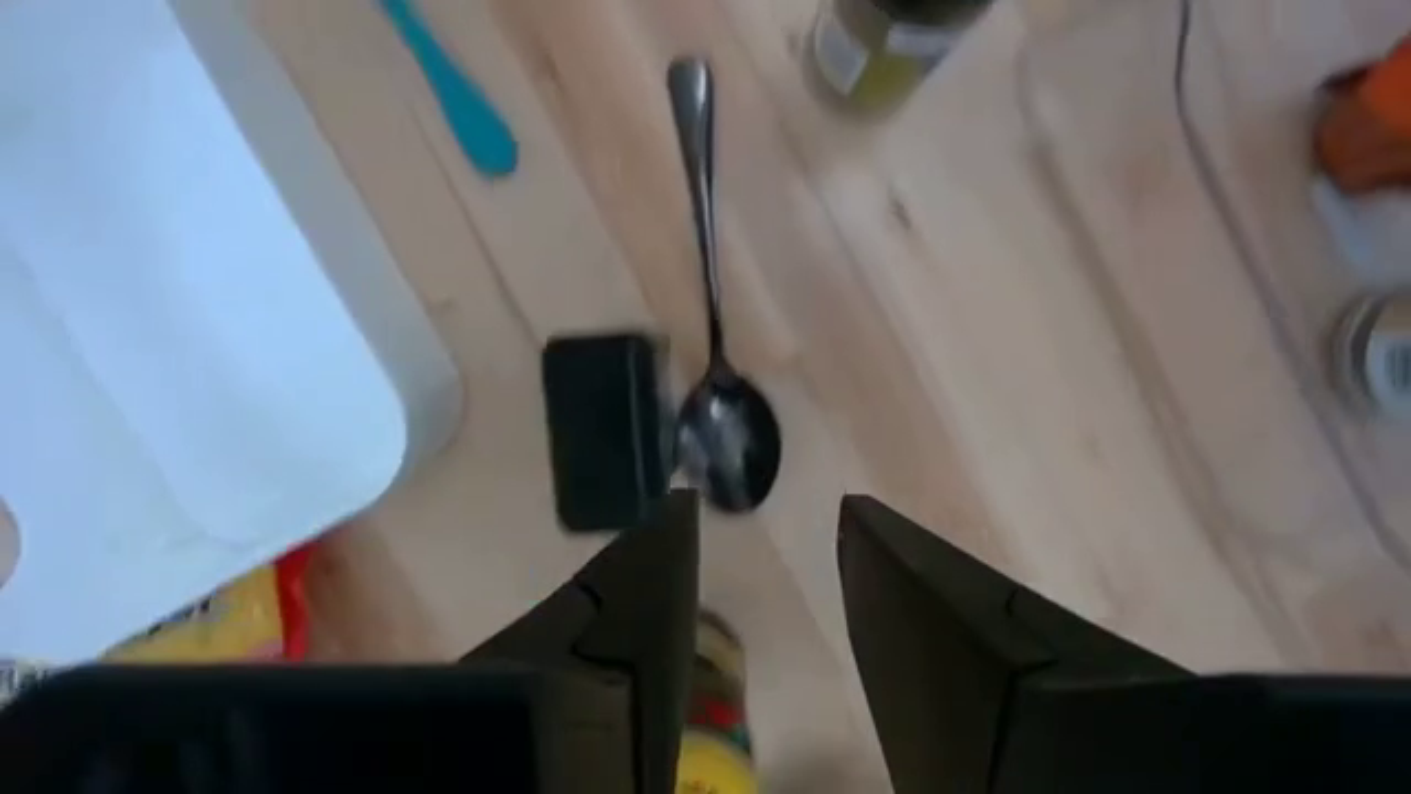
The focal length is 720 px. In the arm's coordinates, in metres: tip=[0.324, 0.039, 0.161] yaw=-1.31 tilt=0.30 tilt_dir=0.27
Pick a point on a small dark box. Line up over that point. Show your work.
Small dark box: at (600, 367)
Where the gripper would land: (736, 424)
Error right in the image: about -0.040 m
Error up in the image: about 0.022 m
Image right, in the arm's axes = (cos(yaw), sin(yaw)) = (cos(-1.31), sin(-1.31)) = (0.258, -0.966)
Image up, in the arm's axes = (-sin(yaw), cos(yaw)) = (0.966, 0.258)
Move = error right * image right + error up * image up = -0.040 * (0.258, -0.966) + 0.022 * (0.966, 0.258) = (0.011, 0.044) m
Goal = tip + move = (0.324, 0.039) + (0.011, 0.044) = (0.335, 0.083) m
Distance to move = sqrt(0.011^2 + 0.044^2) = 0.045 m
Already lined up (within 0.02 m)? 0.045 >= 0.02, so no
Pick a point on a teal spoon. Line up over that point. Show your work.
Teal spoon: at (481, 133)
Where the gripper would land: (736, 424)
Error right in the image: about -0.096 m
Error up in the image: about 0.109 m
Image right, in the arm's axes = (cos(yaw), sin(yaw)) = (cos(-1.31), sin(-1.31)) = (0.258, -0.966)
Image up, in the arm's axes = (-sin(yaw), cos(yaw)) = (0.966, 0.258)
Move = error right * image right + error up * image up = -0.096 * (0.258, -0.966) + 0.109 * (0.966, 0.258) = (0.081, 0.121) m
Goal = tip + move = (0.324, 0.039) + (0.081, 0.121) = (0.405, 0.160) m
Distance to move = sqrt(0.081^2 + 0.121^2) = 0.146 m
Already lined up (within 0.02 m)? 0.146 >= 0.02, so no
